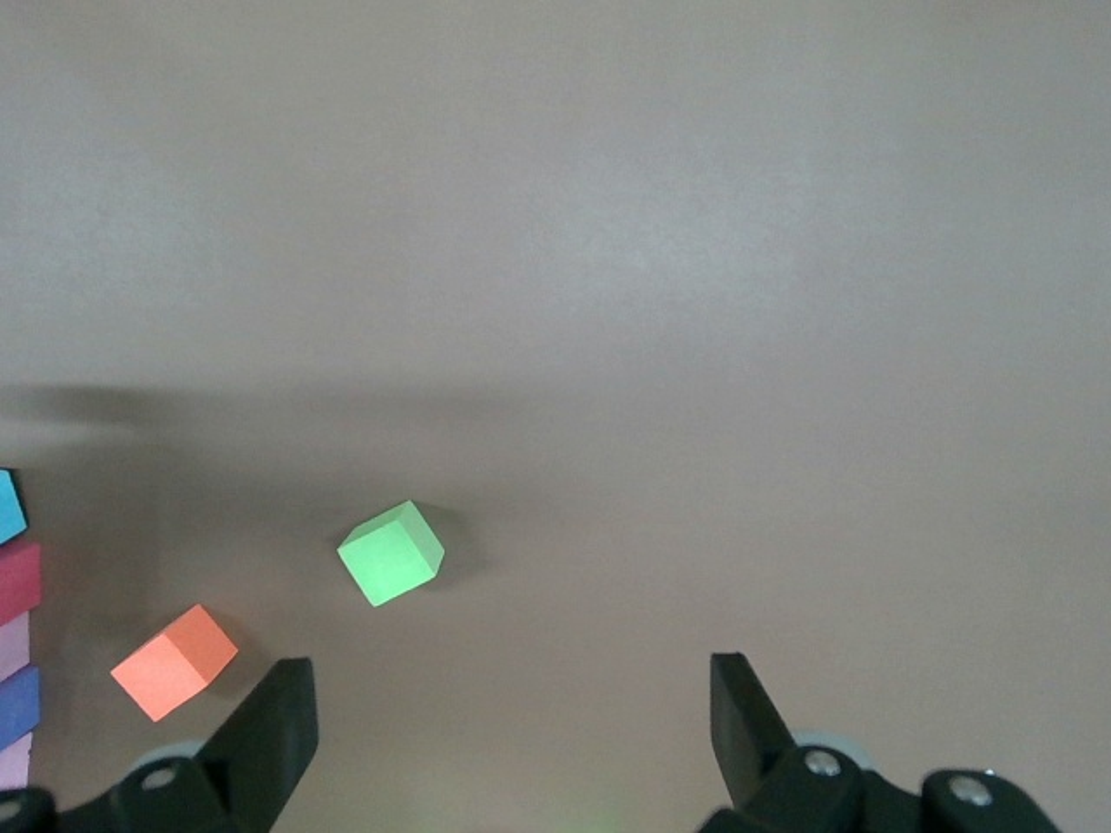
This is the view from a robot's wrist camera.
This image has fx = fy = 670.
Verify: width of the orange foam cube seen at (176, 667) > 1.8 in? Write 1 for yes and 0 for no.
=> 1
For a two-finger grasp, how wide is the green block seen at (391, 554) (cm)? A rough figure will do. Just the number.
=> 7
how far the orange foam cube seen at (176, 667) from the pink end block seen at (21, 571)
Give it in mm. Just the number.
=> 173
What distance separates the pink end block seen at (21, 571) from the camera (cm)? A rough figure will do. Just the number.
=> 60
